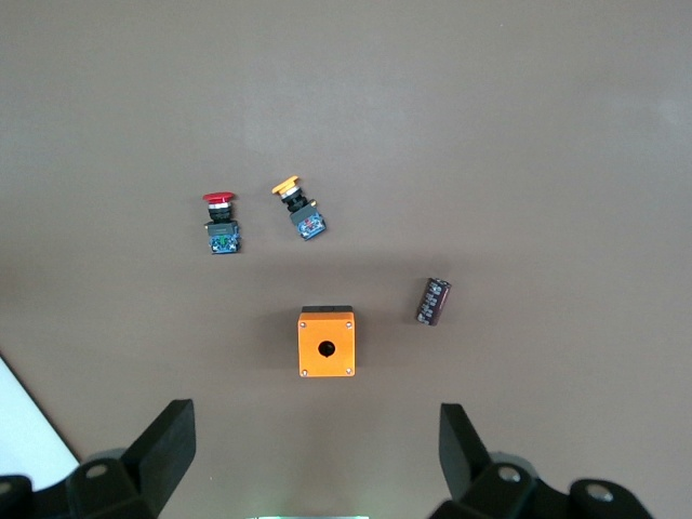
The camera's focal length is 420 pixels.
> Check the photo: how much farther is the surface at (654, 474) than the surface at (368, 165)?
Approximately 104 millimeters.
> Has the orange box at (327, 343) got more than 300 millimeters of space between it and the camera?
yes
> Quick one: depth of the surface at (81, 447)?
Its depth is about 625 millimeters.
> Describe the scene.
A few small parts are spread out on a plain grey surface, including an orange box with a hole in it, two push-button switches with coloured caps, and a small dark block. Two black gripper fingers reach in from the bottom of the view. Part of a bright white object shows at the lower left.
> Q: distance between the orange box at (327, 343) and the surface at (654, 474)?
Close to 573 millimeters.
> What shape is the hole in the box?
Round
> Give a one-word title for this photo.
Components
